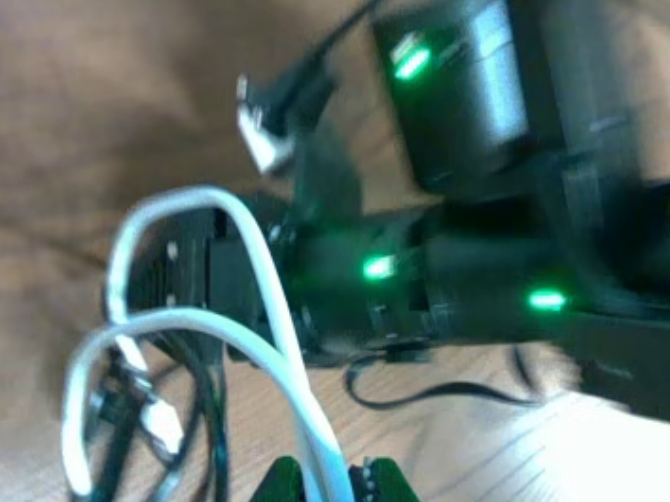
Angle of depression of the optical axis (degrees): 53
